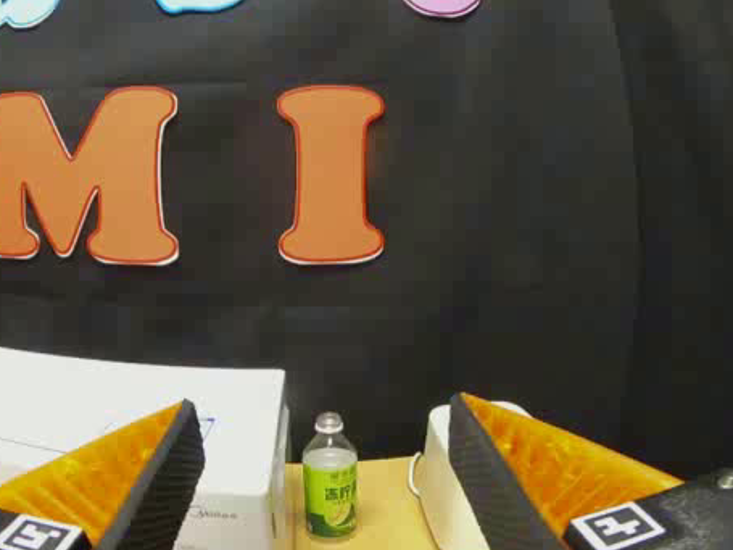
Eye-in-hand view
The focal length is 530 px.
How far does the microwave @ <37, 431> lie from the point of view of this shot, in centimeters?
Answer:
36.3 centimeters.
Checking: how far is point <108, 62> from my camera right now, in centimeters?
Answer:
69.2 centimeters.
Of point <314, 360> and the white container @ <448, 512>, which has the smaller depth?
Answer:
The white container @ <448, 512>.
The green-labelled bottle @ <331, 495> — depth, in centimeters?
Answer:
53.7 centimeters.
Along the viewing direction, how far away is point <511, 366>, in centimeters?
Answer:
86.7 centimeters.
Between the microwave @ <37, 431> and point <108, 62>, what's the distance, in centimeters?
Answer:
65.8 centimeters.
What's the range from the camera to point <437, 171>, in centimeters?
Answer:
79.6 centimeters.
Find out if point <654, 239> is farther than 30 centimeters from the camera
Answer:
Yep.
